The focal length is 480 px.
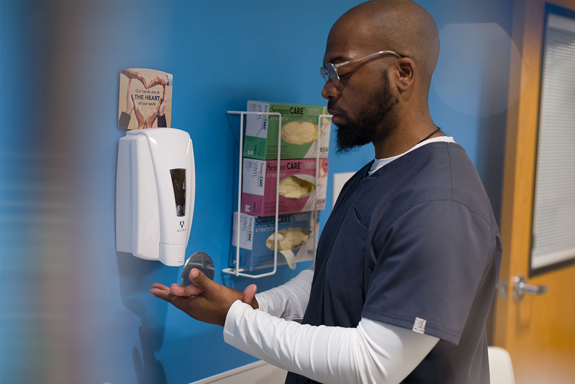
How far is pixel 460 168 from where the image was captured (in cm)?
83

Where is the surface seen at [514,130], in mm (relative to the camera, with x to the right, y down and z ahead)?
(842, -226, 1793)

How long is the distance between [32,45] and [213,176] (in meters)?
0.47

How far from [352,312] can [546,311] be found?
60.9 inches

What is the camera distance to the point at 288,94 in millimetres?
1328

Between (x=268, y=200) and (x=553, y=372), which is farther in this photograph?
(x=553, y=372)

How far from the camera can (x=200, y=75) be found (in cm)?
111

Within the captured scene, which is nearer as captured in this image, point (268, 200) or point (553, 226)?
point (268, 200)

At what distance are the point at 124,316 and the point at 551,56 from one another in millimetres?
1854

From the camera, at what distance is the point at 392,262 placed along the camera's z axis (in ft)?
2.49

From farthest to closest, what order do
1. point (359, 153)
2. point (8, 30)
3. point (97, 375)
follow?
point (359, 153)
point (97, 375)
point (8, 30)

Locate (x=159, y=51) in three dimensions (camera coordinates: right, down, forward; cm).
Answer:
(-27, -30, 103)

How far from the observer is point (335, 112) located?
0.97 meters

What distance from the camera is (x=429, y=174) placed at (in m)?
0.81

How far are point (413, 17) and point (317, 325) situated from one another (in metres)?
0.62

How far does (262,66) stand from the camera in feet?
4.08

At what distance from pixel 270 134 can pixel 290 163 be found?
12 cm

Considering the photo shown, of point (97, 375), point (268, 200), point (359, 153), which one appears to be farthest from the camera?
point (359, 153)

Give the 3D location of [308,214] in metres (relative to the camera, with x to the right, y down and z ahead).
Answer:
(0.06, 0.06, 1.35)

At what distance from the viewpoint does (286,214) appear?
128 cm

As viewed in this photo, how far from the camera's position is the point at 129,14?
969 millimetres

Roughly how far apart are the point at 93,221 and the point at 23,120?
0.75 feet

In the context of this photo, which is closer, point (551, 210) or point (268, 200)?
point (268, 200)
